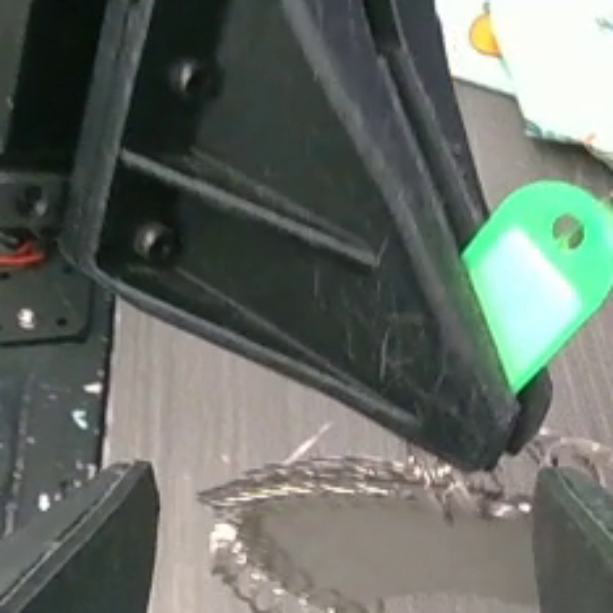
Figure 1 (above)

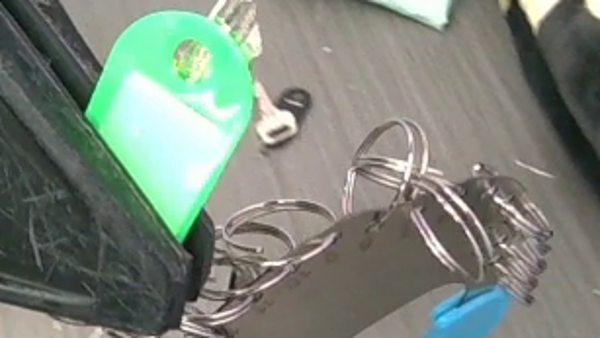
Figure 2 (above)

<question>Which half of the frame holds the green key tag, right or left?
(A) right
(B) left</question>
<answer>(B)</answer>
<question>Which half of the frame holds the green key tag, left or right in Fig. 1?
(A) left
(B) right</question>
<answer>(B)</answer>
